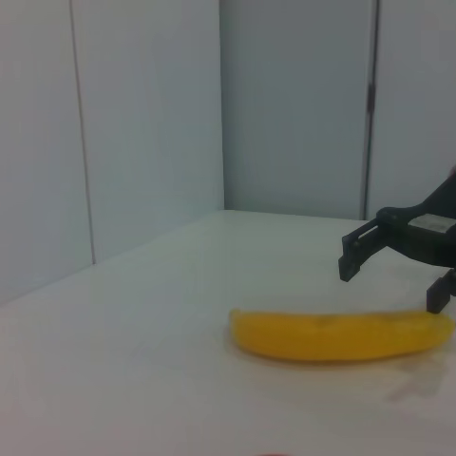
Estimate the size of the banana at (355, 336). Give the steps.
Physical size ≈ 18.1 cm
Opposite edges: (232, 335), (449, 337)
Size in pixels = √((449 − 232)² + (337 − 335)²) = 217 px
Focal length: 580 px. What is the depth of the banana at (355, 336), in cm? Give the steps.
Depth = focal length × physical size / size in pixels = 580 × 18.1 / 217 = 48.4 cm
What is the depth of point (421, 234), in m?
0.471
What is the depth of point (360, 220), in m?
0.992
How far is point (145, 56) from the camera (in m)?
0.823
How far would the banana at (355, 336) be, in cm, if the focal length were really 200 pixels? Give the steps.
Depth = focal length × physical size / size in pixels = 200 × 18.1 / 217 = 16.7 cm
